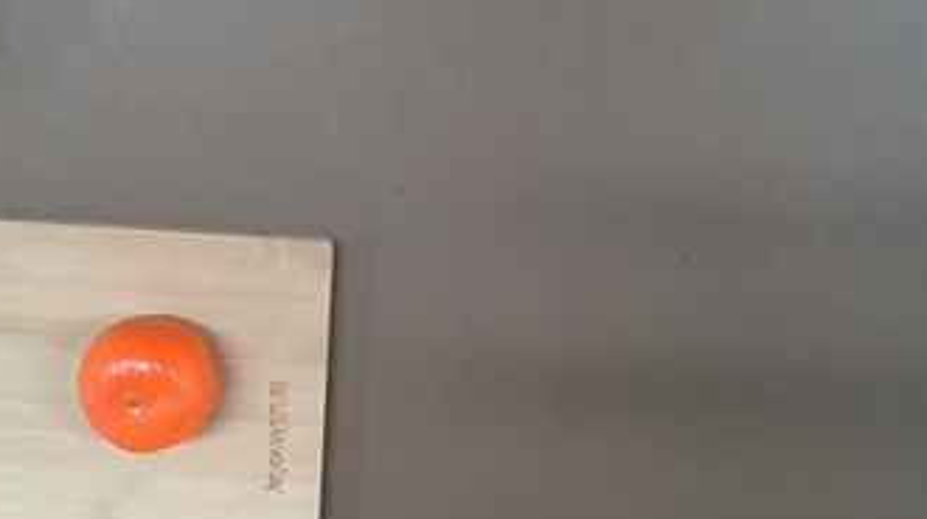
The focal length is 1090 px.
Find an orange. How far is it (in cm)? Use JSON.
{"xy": [150, 388], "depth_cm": 58.3}
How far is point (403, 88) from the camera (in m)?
0.61
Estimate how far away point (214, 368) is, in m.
0.64
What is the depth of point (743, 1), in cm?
59.3
